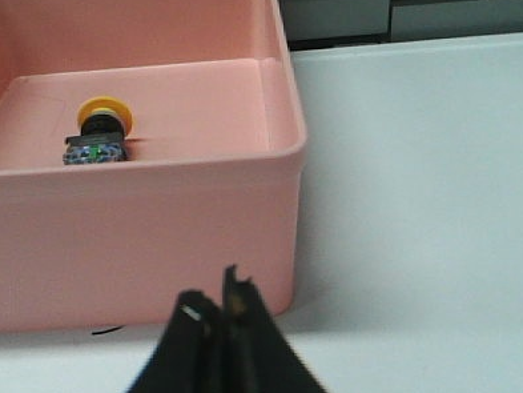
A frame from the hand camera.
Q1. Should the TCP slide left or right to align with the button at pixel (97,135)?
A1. Left.

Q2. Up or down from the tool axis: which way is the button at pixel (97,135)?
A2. Down.

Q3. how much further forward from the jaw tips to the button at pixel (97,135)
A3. Roughly 302 millimeters.

